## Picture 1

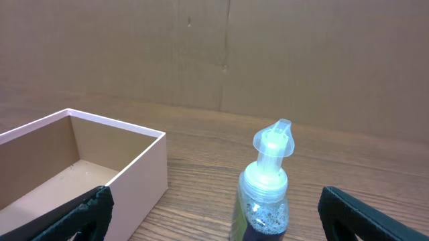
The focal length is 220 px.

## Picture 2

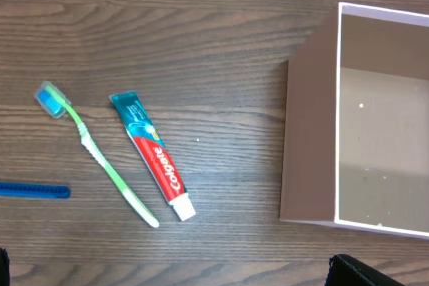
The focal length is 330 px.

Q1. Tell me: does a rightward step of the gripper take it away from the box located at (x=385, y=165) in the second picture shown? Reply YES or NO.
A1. NO.

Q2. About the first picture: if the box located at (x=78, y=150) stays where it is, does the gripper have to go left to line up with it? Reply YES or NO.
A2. YES.

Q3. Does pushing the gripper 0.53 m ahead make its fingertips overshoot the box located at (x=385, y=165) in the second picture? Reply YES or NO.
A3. YES.

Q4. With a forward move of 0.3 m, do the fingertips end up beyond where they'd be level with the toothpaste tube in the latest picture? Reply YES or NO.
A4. YES.

